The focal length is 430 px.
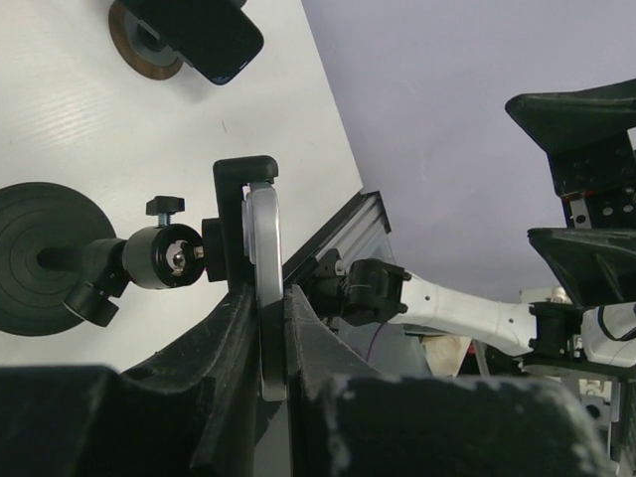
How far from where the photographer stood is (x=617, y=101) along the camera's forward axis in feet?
0.942

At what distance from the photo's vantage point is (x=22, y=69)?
360 millimetres

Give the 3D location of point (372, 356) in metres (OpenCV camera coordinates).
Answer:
(0.102, 0.225, 0.828)

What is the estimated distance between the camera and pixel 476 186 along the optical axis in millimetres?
800

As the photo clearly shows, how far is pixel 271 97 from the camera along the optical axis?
0.649 meters

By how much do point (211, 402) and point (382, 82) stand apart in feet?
2.608

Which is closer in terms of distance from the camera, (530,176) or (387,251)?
(530,176)

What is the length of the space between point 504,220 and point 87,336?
27.73 inches

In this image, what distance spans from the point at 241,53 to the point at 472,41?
1.376ft

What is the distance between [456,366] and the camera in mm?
1046

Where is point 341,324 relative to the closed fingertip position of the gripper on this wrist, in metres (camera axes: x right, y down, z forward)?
(0.053, 0.123, 0.561)

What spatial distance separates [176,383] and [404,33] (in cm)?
77.9

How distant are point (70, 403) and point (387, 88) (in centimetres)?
82.2

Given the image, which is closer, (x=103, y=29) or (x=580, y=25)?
(x=103, y=29)

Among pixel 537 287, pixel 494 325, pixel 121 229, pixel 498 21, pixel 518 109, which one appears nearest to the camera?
pixel 518 109

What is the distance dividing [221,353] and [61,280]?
11.38 inches

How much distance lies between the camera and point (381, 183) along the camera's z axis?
2.900 feet

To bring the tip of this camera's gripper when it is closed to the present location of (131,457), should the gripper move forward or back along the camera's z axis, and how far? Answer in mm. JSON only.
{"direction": "back", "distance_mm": 106}

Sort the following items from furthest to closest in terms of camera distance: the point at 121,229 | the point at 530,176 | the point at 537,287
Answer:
the point at 537,287 → the point at 530,176 → the point at 121,229

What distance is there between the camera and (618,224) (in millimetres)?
308

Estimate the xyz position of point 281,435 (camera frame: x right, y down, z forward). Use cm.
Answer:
(-5.2, 27.7, 59.7)

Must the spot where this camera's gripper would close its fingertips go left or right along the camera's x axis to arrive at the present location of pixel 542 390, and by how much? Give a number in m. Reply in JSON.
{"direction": "right", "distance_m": 0.033}

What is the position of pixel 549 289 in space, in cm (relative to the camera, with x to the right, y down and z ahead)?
(39.9, 8.9, 77.4)

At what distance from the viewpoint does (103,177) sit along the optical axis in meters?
0.416

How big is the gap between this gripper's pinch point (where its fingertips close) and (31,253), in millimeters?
245

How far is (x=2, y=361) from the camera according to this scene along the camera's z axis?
1.075ft
